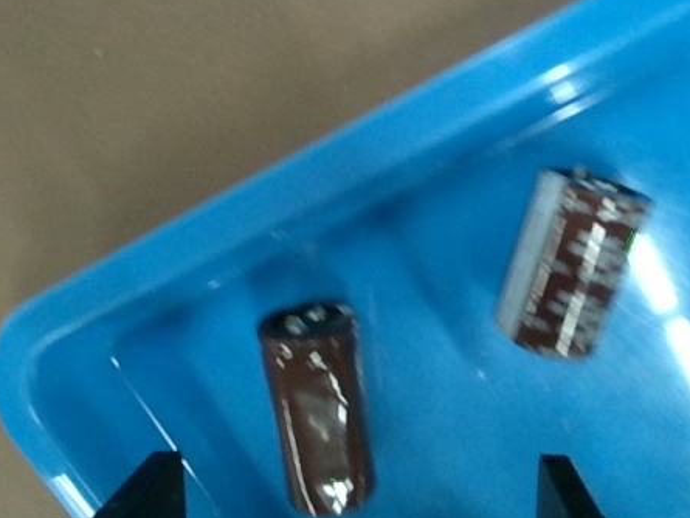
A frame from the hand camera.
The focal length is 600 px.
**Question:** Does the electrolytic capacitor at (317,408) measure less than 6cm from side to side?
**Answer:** yes

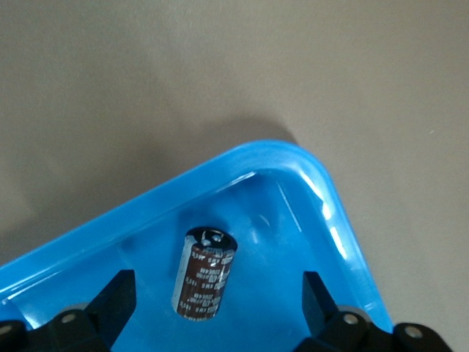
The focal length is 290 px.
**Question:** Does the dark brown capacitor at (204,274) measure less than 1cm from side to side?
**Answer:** no

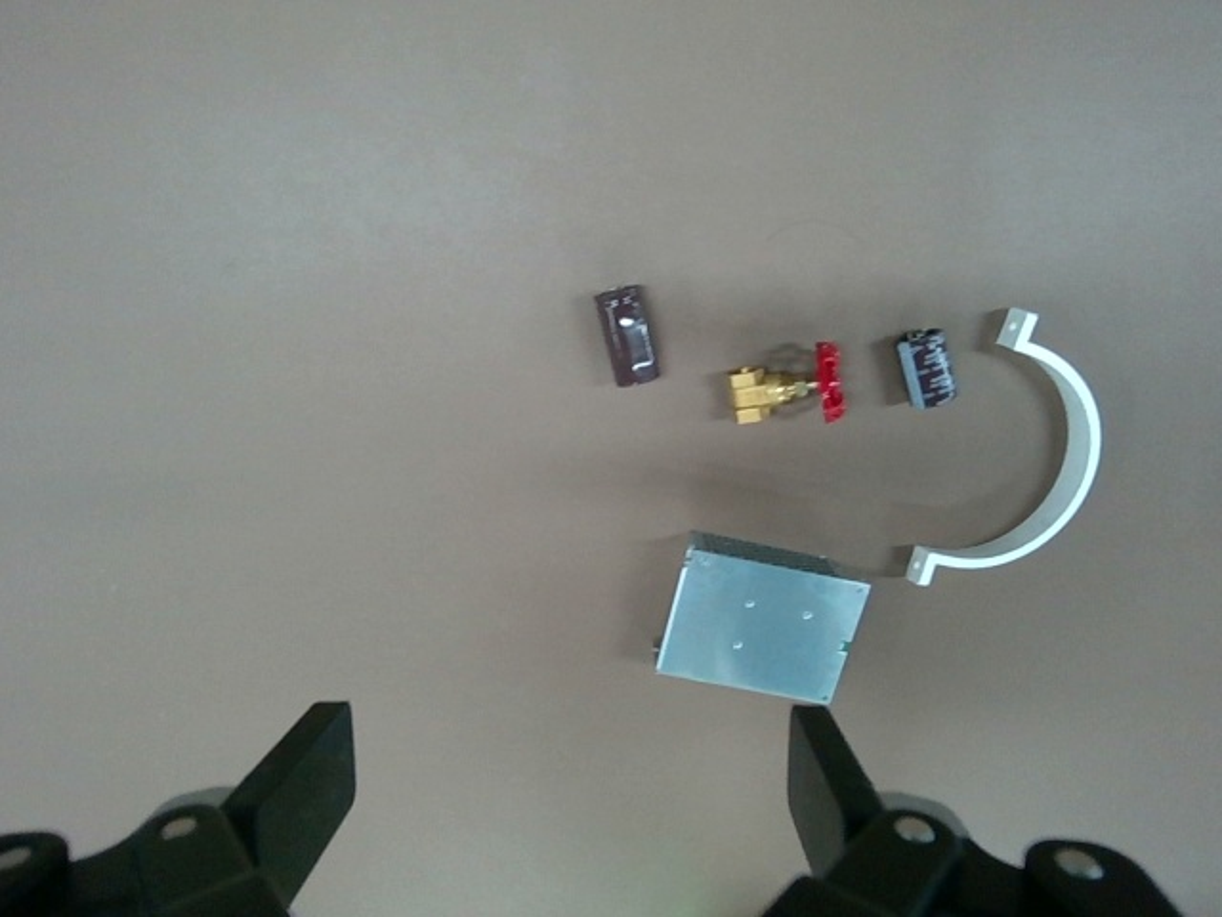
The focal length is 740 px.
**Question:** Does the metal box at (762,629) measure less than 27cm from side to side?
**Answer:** yes

